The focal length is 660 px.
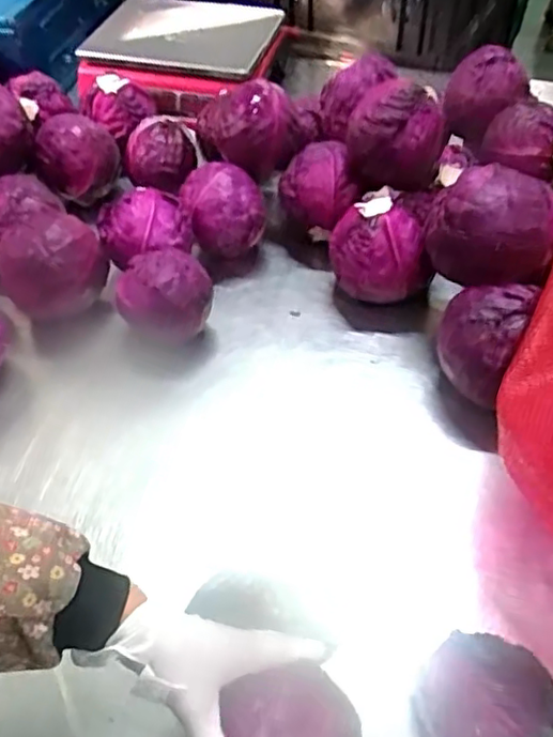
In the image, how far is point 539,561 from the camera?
2.075 feet

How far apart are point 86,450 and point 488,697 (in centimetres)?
47.9

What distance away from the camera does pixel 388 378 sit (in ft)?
2.623

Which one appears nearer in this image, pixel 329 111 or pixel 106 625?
pixel 106 625

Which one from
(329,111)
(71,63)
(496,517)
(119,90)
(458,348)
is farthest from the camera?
(71,63)

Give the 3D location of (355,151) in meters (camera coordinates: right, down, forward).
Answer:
(0.097, -0.261, 0.841)

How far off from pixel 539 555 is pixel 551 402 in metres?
0.184

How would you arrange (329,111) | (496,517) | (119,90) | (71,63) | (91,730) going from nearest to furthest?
(91,730) → (496,517) → (329,111) → (119,90) → (71,63)

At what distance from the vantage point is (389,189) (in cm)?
83.1

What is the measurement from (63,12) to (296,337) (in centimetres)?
84.0

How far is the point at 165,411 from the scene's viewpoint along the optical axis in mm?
780

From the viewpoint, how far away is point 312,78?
141.1 cm

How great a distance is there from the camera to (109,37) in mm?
1180

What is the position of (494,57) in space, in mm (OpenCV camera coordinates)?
(284, -399, 903)

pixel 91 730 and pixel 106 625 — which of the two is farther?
pixel 91 730

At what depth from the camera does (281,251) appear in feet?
3.169

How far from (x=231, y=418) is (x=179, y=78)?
650 mm

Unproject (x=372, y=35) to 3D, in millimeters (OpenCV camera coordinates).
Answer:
(192, -652, 1392)

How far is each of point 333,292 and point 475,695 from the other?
53.4 centimetres

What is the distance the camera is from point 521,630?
1.899 feet

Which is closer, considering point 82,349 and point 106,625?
point 106,625

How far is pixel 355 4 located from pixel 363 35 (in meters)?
0.061

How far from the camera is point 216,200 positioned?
0.899 metres
